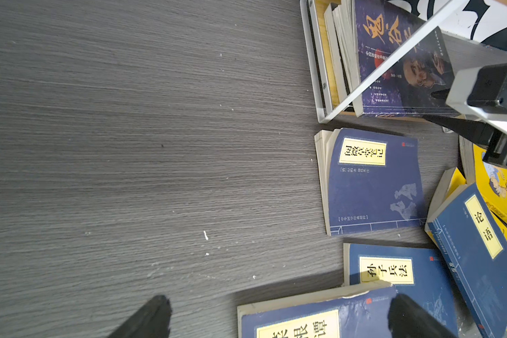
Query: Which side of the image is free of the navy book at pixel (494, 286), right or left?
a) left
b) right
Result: a)
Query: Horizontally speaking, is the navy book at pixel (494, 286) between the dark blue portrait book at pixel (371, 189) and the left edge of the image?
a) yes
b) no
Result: b)
